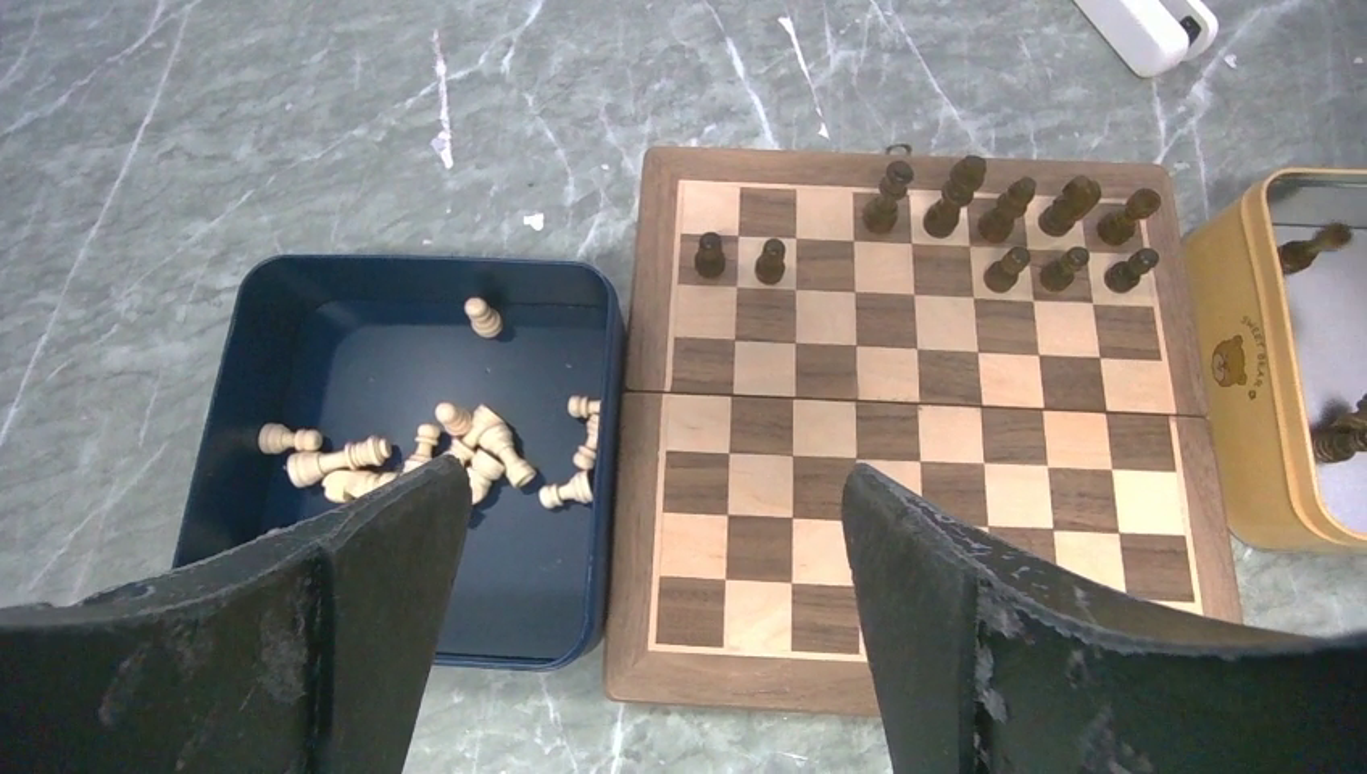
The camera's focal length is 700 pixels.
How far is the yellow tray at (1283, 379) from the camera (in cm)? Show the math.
Actual span ~ 18.6 cm
Edges: (1275, 174), (1275, 549)
Span in pixels = 549 - 174 = 375 px
Depth = focal length * actual span / span in pixels = 700 * 18.6 / 375 = 34.7 cm
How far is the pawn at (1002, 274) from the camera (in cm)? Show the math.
Actual span ~ 2.7 cm
Edges: (989, 288), (1026, 250)
Span in pixels = sqrt((1026 - 989)**2 + (288 - 250)**2) = 53 px
Depth = focal length * actual span / span in pixels = 700 * 2.7 / 53 = 35.7 cm
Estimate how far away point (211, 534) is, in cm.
32.1
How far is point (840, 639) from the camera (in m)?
0.314
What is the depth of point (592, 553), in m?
0.294
